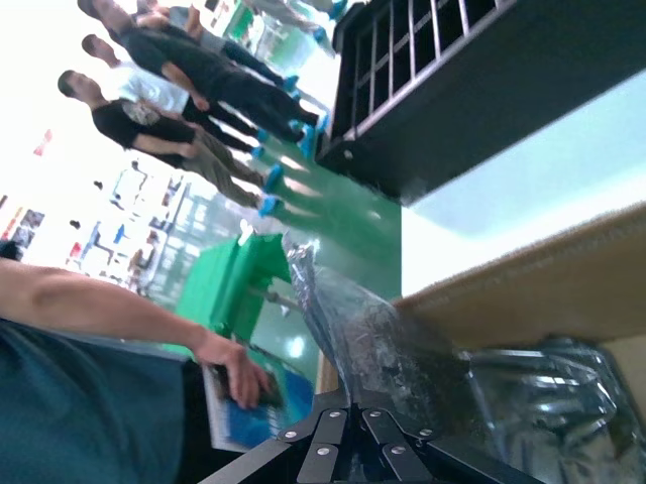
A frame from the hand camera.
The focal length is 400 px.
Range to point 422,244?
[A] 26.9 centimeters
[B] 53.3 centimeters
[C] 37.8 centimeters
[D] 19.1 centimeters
B
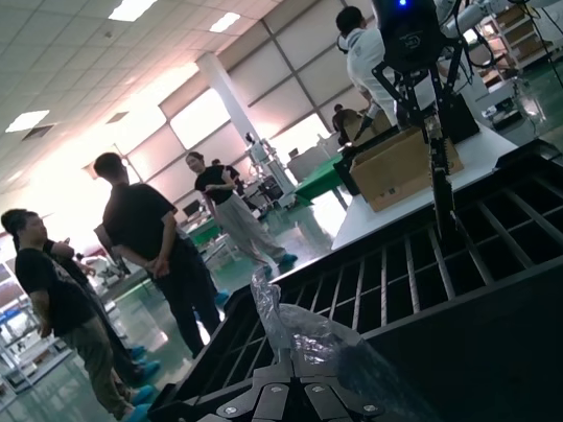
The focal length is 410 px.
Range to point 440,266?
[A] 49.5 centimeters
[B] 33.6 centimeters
A
